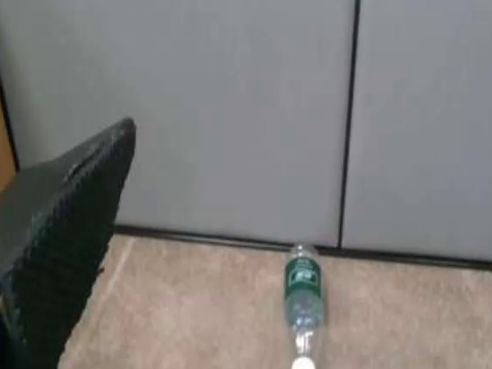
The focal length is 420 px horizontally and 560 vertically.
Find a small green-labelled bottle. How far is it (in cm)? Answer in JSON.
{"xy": [303, 301], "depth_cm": 60.0}
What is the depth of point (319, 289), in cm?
61.7
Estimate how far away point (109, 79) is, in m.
0.650
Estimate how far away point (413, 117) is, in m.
0.615
